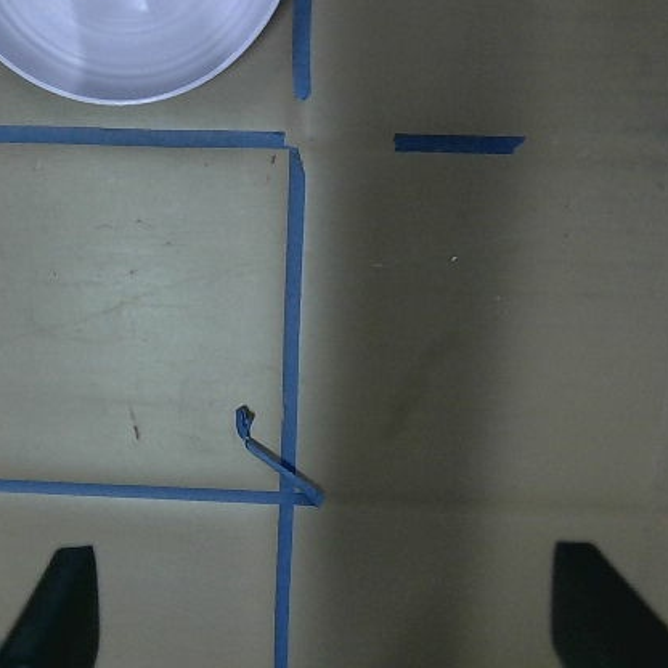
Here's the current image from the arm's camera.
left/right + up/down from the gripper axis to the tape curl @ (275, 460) Left 1.0 centimeters / down 9.4 centimeters.
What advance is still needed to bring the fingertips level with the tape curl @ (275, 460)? Approximately 32.7 centimeters.
